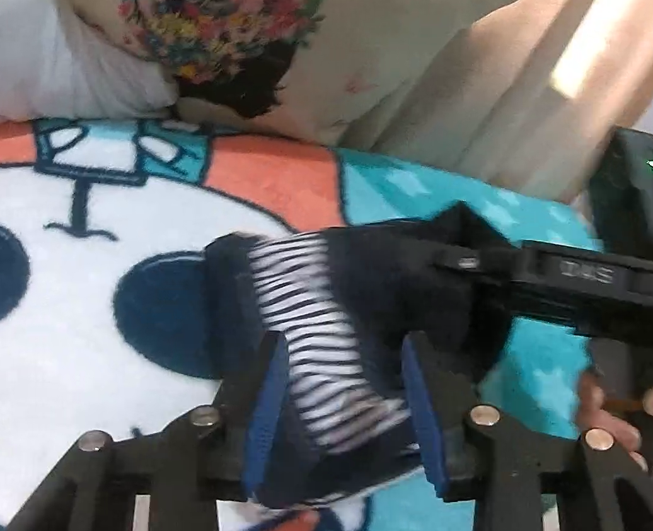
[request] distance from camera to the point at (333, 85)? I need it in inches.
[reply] 12.4
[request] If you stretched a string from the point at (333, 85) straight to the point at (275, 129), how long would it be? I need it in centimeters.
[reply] 7.5
